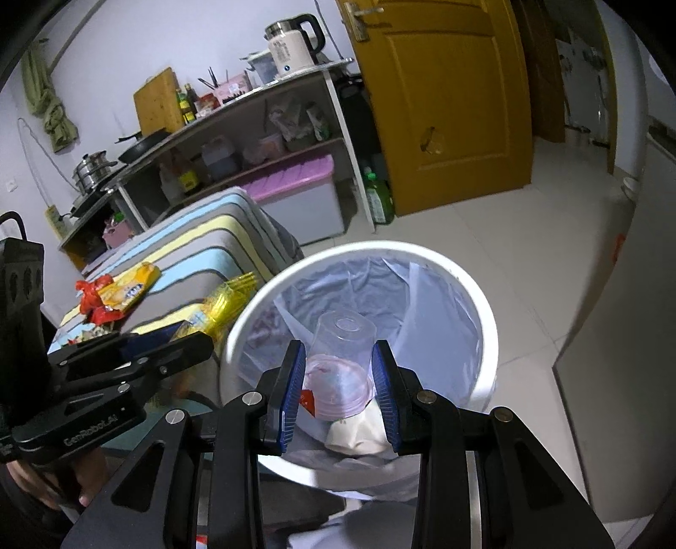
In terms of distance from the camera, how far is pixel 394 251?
26.8 cm

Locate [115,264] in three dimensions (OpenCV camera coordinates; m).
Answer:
(-0.519, -0.045, 0.443)

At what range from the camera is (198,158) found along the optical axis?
1.094m

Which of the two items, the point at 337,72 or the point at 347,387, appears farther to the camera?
the point at 337,72

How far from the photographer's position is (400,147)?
92.8cm

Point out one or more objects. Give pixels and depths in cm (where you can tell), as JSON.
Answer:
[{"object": "bin", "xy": [478, 296], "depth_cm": 19.1}, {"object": "clear cup", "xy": [344, 363]}]

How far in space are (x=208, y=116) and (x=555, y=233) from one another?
57.12 inches

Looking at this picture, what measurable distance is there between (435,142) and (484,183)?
351mm

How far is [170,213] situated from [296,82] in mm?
956

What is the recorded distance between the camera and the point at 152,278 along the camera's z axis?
0.292 metres

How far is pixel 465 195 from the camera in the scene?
109.2cm

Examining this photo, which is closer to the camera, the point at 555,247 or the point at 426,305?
the point at 426,305

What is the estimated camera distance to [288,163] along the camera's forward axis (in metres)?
1.161

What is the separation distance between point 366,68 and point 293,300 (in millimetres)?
909

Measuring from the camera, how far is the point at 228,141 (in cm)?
107.3

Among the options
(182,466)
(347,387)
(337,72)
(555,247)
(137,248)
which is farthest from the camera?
(337,72)

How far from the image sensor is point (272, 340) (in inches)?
11.18

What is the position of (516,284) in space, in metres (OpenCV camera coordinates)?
(0.602, 0.004, 0.716)
